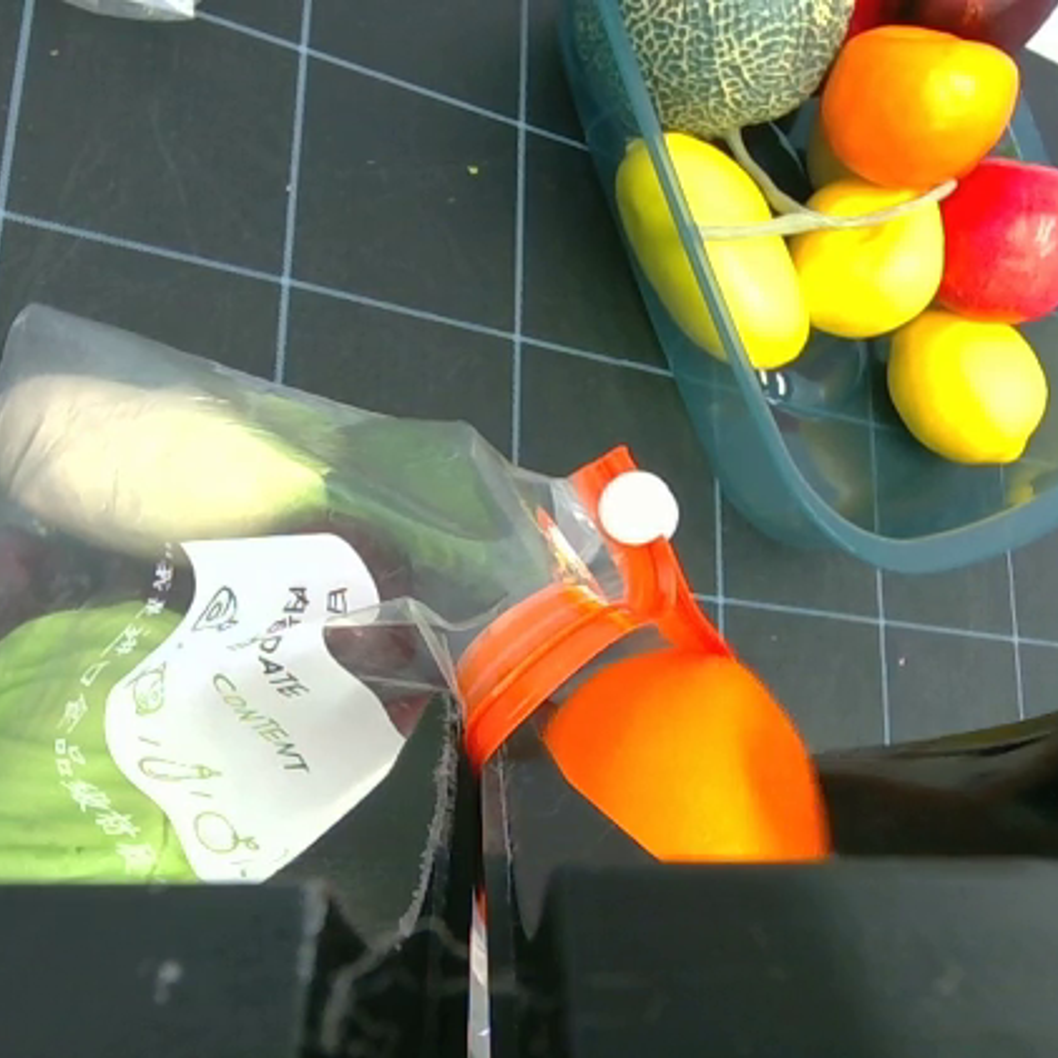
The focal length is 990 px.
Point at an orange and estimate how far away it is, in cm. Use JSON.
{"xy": [918, 101], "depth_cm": 40.3}
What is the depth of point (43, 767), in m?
0.22
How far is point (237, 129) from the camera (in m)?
0.40
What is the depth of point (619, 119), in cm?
41.7
